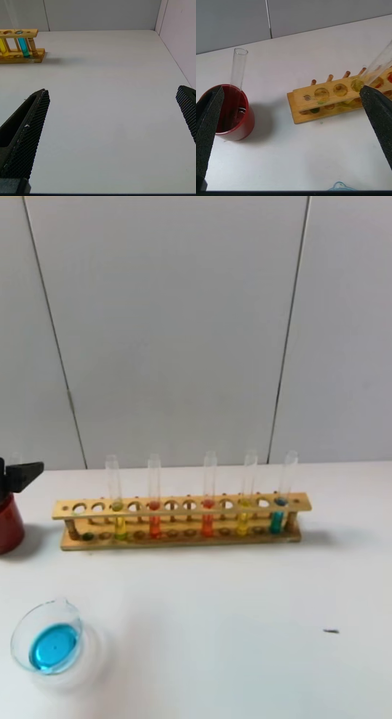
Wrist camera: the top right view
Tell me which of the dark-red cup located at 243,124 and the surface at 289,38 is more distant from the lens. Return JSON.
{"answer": "surface at 289,38"}

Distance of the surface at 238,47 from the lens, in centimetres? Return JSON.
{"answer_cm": 42.0}

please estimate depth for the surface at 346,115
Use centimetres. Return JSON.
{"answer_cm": 36.1}

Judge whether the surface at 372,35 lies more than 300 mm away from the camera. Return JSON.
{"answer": true}

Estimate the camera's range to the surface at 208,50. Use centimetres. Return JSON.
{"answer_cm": 40.8}

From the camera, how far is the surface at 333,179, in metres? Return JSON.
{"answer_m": 0.312}

